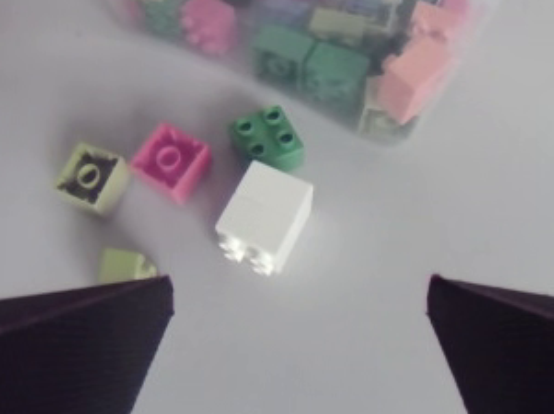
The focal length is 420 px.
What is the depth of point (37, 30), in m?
0.29
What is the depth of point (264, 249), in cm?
18.0
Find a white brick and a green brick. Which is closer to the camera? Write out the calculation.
White brick: pixel (267, 216), depth ≈ 18.7 cm
Green brick: pixel (269, 140), depth ≈ 21.8 cm
Depths: 18.7 < 21.8
Answer: white brick
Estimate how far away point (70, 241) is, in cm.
20.8
